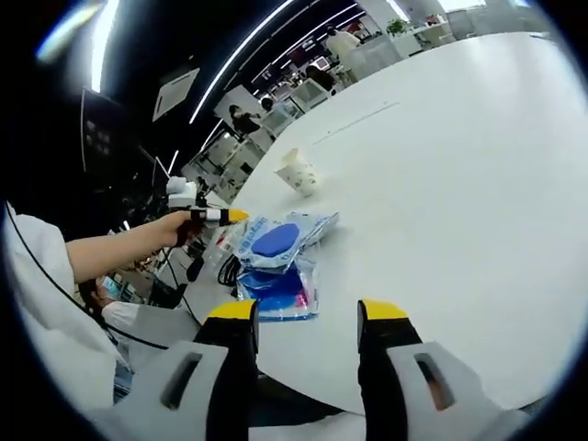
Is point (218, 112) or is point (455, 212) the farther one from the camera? Point (218, 112).
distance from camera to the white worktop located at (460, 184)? 16.4 centimetres.
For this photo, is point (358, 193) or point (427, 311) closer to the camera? Point (427, 311).
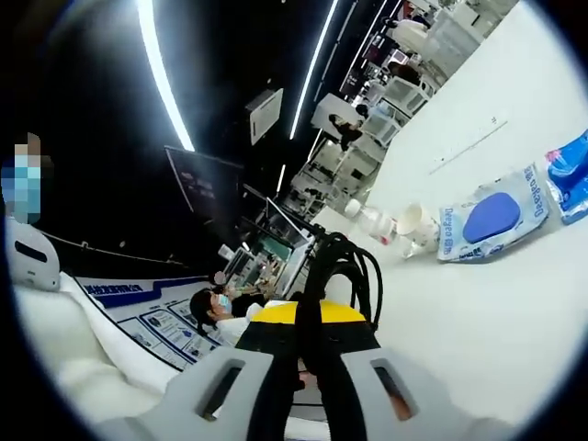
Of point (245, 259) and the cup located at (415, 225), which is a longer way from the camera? Point (245, 259).
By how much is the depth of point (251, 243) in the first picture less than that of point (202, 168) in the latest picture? 31.5 centimetres.
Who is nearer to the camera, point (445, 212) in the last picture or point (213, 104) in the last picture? Point (445, 212) in the last picture.
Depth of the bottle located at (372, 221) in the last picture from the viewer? 35.6 centimetres.
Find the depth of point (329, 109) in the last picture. 486.1 centimetres.
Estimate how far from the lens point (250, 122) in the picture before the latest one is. 329.6 centimetres.
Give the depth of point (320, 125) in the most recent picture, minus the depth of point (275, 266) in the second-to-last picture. 483.9 centimetres.
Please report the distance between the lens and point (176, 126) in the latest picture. 158.8 centimetres.
